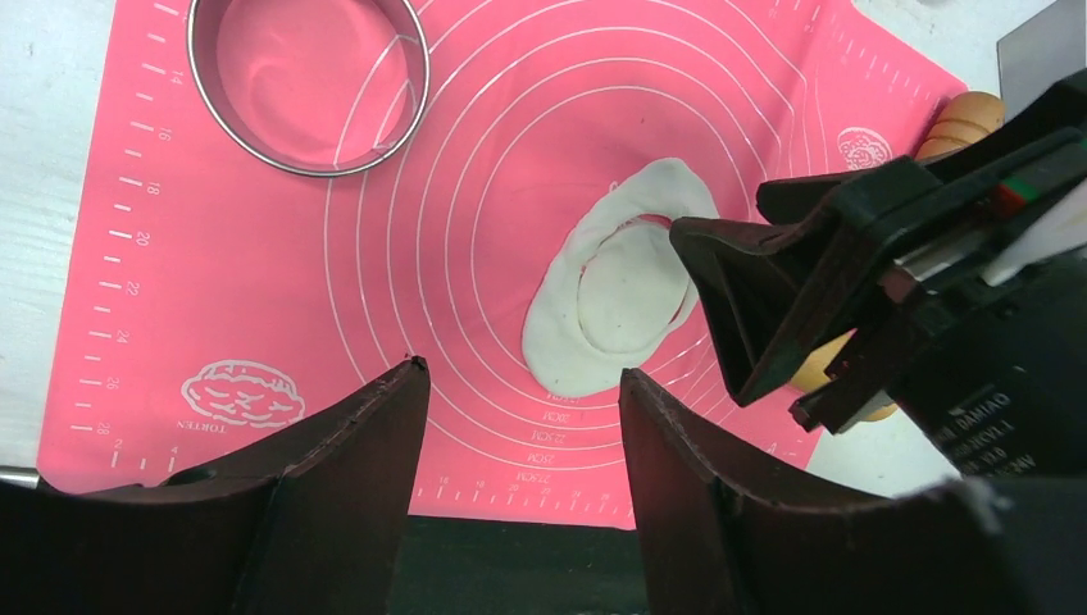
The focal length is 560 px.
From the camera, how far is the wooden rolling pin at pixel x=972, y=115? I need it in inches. 11.5 inches
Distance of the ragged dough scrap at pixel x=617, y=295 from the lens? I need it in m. 0.270 metres
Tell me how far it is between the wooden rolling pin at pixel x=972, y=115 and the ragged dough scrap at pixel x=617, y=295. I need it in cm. 21.8 centimetres
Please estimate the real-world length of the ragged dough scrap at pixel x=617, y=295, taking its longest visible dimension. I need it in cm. 12.4 centimetres
